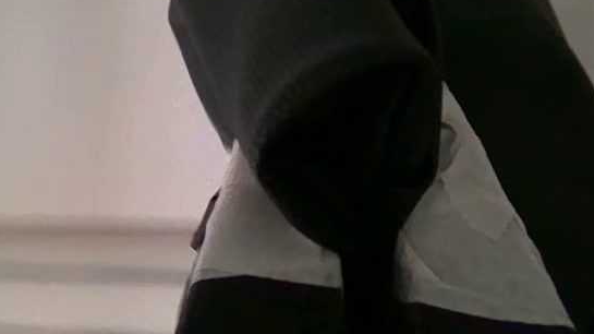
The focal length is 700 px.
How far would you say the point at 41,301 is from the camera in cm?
49.5

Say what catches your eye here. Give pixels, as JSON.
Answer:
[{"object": "dark fabric", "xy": [330, 48]}]

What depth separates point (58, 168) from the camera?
1.651 ft

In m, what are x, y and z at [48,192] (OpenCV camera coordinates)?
(-0.178, 0.018, 0.503)

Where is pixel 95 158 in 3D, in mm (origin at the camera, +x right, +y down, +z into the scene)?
(-143, -7, 495)

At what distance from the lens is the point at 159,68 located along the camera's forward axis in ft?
1.60

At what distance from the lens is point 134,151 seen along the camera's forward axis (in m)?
0.49

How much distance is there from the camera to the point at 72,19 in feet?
1.70

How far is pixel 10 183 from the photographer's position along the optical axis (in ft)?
1.69

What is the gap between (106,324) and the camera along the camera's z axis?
47.8 cm

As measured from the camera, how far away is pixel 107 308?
1.572 ft
